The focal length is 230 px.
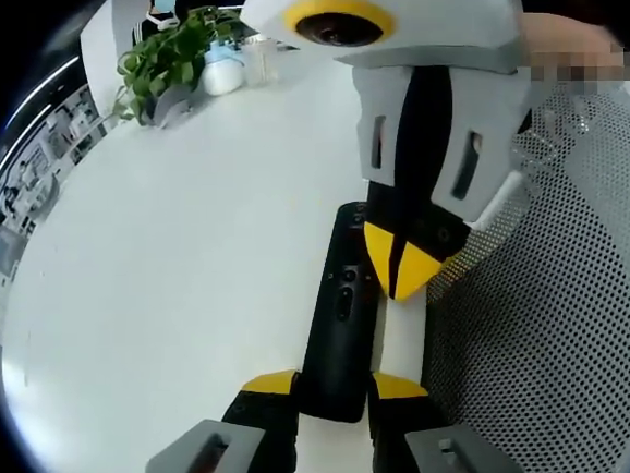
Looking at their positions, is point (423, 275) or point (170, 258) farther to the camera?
point (170, 258)

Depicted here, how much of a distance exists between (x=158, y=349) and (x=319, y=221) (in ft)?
0.56

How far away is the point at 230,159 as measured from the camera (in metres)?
0.26

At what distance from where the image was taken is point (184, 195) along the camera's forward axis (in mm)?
231

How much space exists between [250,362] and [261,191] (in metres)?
0.15

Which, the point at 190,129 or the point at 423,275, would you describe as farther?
the point at 190,129

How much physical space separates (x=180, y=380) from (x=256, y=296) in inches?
3.47

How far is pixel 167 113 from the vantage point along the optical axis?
373 mm

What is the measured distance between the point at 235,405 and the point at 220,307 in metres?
0.09

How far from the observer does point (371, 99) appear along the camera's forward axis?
0.10m

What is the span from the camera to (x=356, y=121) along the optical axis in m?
0.30

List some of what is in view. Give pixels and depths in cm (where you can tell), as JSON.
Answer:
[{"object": "white tabletop", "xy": [182, 263], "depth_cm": 17.7}, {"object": "pale container", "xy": [223, 70]}]

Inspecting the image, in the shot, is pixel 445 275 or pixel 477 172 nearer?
pixel 477 172

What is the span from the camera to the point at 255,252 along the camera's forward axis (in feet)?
0.58

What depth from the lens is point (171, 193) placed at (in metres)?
0.24

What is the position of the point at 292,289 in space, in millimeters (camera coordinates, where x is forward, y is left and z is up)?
(157, 16, -37)

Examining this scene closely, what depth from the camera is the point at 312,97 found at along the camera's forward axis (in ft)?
1.24

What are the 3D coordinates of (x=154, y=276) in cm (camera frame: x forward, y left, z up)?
(17.1, 14.9, -3.2)
